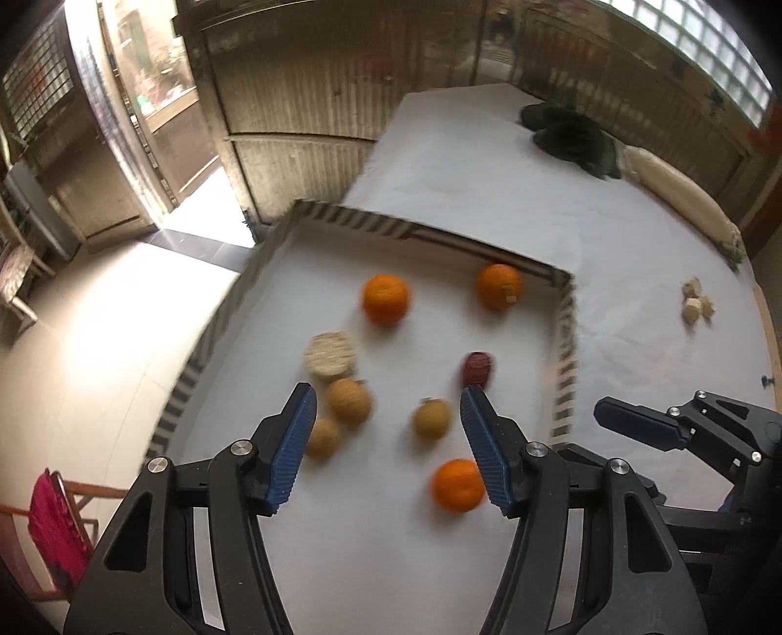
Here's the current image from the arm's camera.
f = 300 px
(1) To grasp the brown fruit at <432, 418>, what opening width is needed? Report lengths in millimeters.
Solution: About 23 mm
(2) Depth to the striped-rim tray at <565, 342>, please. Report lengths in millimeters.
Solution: About 178 mm
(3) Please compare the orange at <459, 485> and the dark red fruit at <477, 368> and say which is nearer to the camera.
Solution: The orange
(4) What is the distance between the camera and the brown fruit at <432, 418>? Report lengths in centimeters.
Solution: About 16 cm
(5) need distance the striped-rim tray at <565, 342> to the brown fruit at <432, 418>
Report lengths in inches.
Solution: About 4 in
